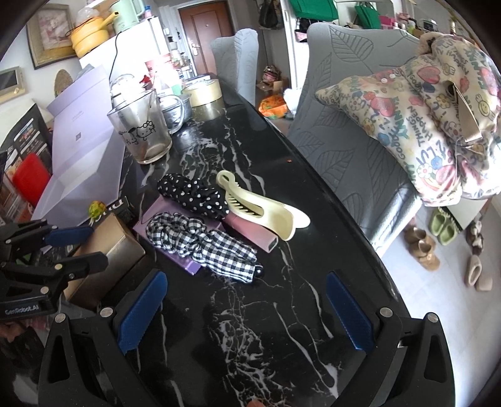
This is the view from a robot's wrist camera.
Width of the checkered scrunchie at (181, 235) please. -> ~27 millimeters
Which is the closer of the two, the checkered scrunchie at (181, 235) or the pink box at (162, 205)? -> the checkered scrunchie
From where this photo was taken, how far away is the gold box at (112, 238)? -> ~148 millimeters
